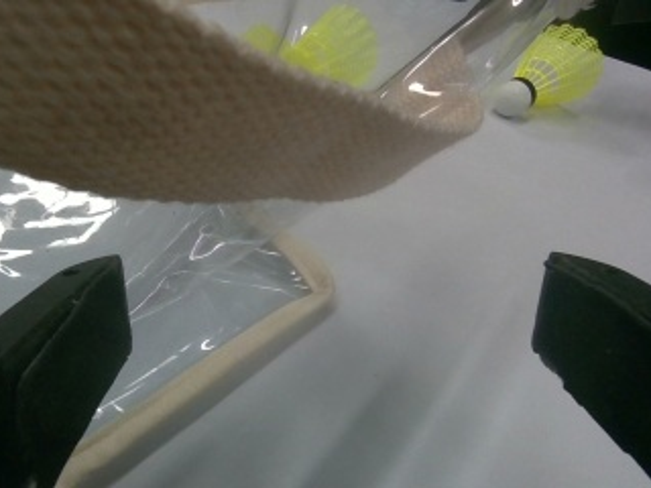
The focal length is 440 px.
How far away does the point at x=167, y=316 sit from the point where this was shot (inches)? ~6.5 inches
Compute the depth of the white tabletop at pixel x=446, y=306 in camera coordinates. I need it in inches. ~8.0 inches
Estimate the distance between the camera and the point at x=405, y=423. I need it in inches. ~6.2 inches
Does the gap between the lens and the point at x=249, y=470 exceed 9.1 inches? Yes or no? no
